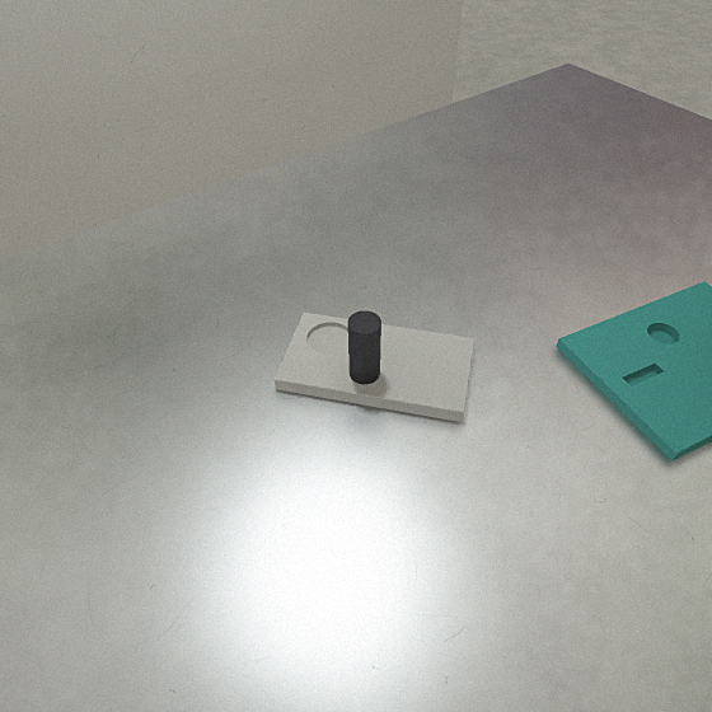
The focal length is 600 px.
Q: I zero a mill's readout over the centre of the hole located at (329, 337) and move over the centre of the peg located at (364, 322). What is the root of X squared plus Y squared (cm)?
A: 4 centimetres
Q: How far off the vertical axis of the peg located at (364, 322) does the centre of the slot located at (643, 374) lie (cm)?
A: 19 centimetres
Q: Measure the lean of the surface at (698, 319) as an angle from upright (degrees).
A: 90°
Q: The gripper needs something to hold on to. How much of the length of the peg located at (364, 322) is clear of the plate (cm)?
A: 5 centimetres
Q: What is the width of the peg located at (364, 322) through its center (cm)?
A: 2 centimetres
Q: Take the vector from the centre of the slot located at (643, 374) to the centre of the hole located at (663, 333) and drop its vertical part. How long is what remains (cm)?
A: 5 centimetres
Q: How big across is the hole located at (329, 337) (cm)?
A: 3 centimetres
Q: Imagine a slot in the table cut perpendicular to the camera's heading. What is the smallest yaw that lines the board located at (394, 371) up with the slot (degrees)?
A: 13°
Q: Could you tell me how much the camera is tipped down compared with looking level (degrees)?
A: 46°
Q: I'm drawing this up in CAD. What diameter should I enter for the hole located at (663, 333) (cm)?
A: 2 centimetres
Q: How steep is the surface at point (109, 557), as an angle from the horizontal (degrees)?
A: 0°
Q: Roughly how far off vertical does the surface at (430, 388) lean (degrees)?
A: 90°
